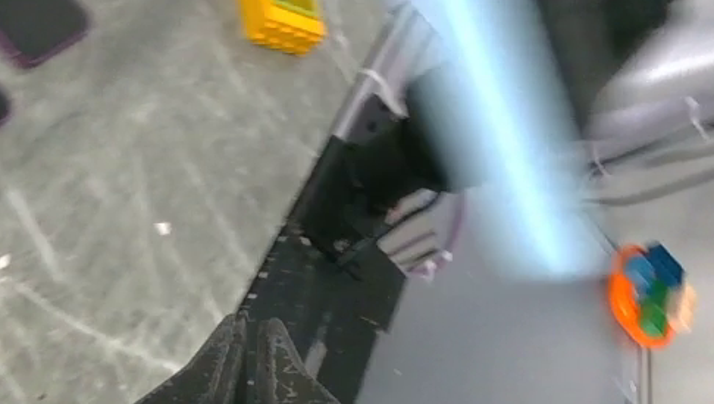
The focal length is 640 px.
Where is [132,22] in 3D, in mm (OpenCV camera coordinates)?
(-161, -129, 451)

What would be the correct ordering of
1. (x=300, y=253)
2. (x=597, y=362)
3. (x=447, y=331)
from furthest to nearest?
1. (x=597, y=362)
2. (x=447, y=331)
3. (x=300, y=253)

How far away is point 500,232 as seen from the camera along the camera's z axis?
0.717m

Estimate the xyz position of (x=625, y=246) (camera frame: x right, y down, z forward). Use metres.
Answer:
(0.396, 0.068, 0.992)

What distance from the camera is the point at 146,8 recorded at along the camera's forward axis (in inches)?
18.37

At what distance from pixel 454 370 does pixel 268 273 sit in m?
0.212

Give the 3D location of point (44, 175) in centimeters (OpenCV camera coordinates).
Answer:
(-18.3, -1.6, 35.5)

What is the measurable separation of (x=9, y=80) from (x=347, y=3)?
1.284 feet

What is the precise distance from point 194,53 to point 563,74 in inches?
15.28

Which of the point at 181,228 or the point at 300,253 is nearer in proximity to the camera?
the point at 181,228

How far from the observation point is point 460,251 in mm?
639

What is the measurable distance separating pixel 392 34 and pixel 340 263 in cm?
32.1

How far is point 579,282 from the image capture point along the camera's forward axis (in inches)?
32.36

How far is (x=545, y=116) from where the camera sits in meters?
0.102

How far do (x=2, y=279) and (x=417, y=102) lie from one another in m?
0.307

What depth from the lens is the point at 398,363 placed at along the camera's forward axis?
51.1cm

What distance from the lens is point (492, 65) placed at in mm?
98

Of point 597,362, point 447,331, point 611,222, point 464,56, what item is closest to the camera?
point 464,56

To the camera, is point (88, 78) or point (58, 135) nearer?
point (58, 135)

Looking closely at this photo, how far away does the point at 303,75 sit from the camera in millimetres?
574

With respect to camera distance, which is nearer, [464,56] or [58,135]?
[464,56]

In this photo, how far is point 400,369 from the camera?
0.511 metres

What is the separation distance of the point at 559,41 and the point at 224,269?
1.046ft
